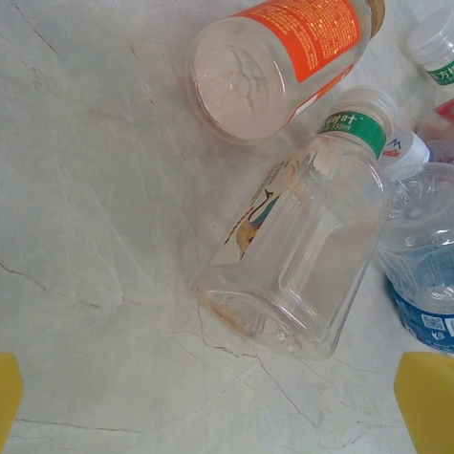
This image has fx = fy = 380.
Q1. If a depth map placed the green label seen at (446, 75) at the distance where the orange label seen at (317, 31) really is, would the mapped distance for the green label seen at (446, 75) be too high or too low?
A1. too low

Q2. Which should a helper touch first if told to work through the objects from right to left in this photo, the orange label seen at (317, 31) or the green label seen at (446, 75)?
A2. the green label

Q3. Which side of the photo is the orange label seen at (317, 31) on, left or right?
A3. right

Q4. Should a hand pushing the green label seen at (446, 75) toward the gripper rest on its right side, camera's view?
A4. yes

